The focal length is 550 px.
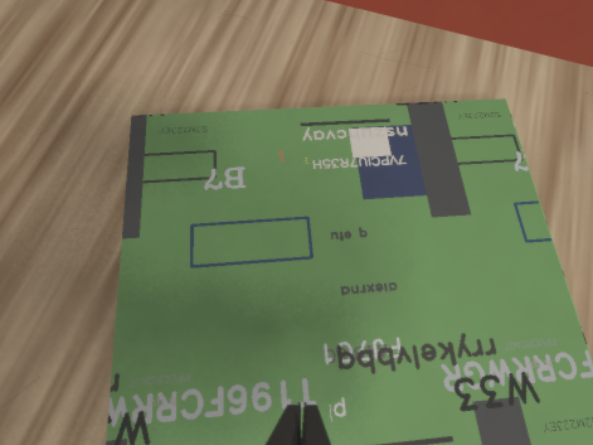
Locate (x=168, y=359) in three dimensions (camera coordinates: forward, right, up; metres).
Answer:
(0.191, -0.043, -0.046)

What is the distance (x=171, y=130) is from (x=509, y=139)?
0.472 ft

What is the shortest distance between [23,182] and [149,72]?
0.076 m

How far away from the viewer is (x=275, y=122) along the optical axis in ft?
0.773

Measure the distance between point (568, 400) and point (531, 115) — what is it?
0.452 feet

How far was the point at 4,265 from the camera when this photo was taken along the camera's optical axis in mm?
224

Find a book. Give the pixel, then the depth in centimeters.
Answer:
[350,310], 19.9 centimeters

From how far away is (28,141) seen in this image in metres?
0.251

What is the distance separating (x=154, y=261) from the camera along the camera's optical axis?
207 millimetres

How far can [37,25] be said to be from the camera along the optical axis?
0.282 m

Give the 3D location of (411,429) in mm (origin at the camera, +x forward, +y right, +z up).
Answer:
(181, 37, -67)

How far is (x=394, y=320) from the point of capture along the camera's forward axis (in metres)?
0.197

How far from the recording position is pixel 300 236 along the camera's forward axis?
0.212 meters

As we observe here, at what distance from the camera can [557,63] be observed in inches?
10.92
